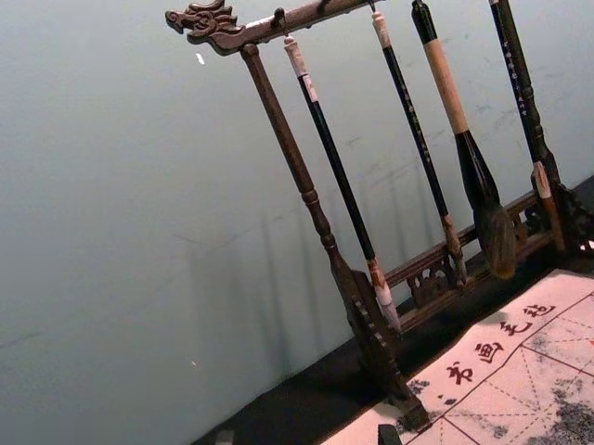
depth at the surface at (x=58, y=91): 10.4 inches
range to the surface at (x=542, y=311): 9.7 inches
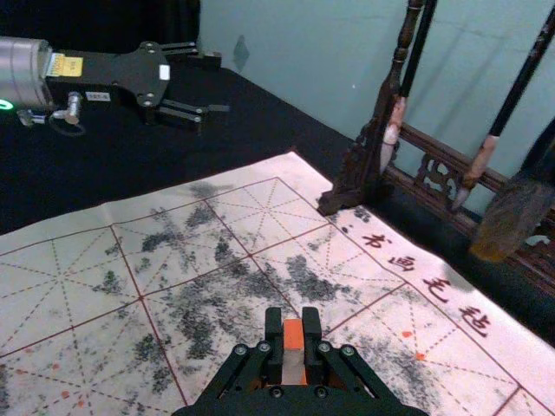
depth at the surface at (x=548, y=140): 7.6 inches
range to the surface at (x=114, y=125): 19.6 inches
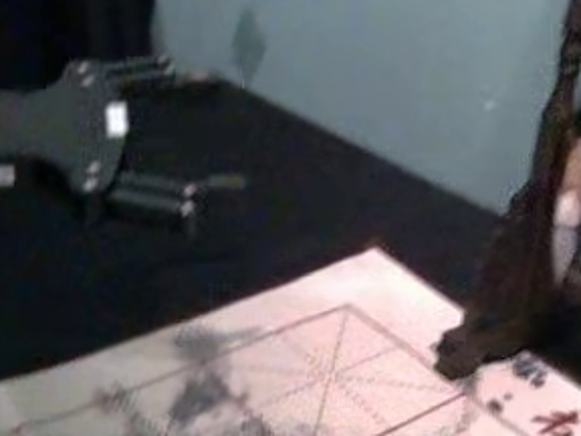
depth at the surface at (x=259, y=47): 31.4 inches
range to the surface at (x=120, y=358): 16.7 inches
